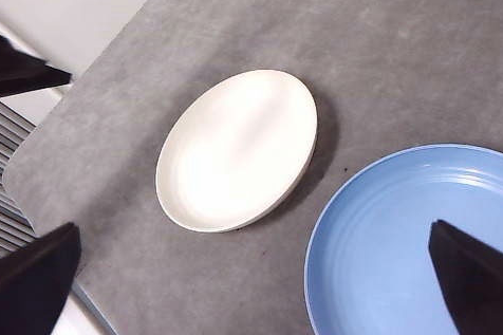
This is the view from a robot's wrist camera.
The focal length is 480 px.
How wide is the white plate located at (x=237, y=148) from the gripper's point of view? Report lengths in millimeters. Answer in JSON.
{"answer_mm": 199}
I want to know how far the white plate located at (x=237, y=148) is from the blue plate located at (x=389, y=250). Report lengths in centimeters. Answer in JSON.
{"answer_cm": 21.3}
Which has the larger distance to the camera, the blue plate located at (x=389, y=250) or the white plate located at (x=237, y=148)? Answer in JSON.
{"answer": "white plate"}
